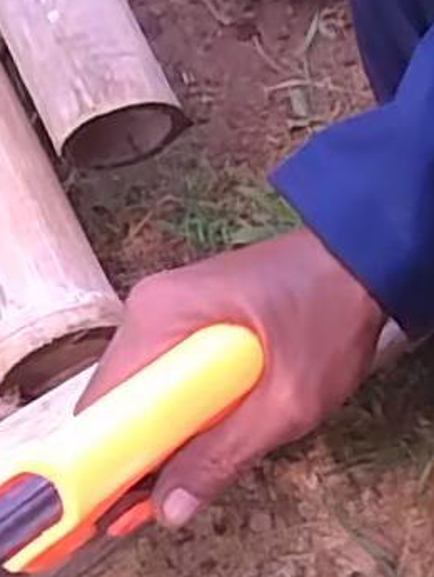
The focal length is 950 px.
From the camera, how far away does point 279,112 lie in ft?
2.406

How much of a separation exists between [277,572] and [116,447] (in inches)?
12.16

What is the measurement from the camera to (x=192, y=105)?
73.7cm

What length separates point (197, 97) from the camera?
0.740m

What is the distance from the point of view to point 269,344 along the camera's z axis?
0.321 meters

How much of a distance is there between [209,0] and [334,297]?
50.0 centimetres

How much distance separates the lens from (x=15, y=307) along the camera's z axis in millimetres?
522

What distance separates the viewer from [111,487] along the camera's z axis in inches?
12.15

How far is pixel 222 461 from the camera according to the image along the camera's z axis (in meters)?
0.326

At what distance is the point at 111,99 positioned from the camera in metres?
0.521

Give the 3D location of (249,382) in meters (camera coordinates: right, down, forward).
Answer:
(0.011, 0.032, 0.319)

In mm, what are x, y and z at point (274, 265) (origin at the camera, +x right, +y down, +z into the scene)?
(20, -8, 333)

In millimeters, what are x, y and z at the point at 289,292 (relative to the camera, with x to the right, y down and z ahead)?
(25, 2, 328)

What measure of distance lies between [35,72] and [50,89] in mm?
16

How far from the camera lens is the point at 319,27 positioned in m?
0.762

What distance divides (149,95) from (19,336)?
14.8cm
